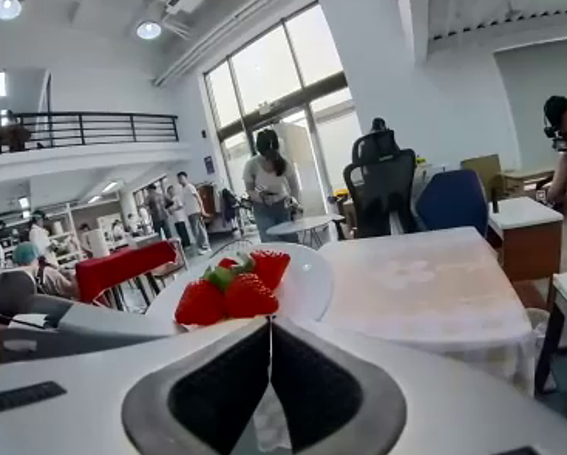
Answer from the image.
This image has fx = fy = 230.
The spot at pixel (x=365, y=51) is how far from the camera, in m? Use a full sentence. Looking through the camera, the spot at pixel (x=365, y=51) is about 3.20 m away.
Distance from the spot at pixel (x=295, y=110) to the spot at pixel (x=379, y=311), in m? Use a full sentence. The actual distance between the spot at pixel (x=379, y=311) and the spot at pixel (x=295, y=110) is close to 4.80 m.
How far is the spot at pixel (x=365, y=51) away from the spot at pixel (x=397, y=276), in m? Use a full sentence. A string stretched from the spot at pixel (x=365, y=51) to the spot at pixel (x=397, y=276) would measure 4.17 m.
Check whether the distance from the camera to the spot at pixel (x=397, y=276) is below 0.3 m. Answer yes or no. No
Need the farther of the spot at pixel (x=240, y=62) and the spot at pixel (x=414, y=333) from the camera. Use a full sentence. Comparing the spot at pixel (x=240, y=62) with the spot at pixel (x=414, y=333), the object at greater depth is the spot at pixel (x=240, y=62).
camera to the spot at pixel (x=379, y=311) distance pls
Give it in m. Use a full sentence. The spot at pixel (x=379, y=311) has a depth from the camera of 0.49 m.
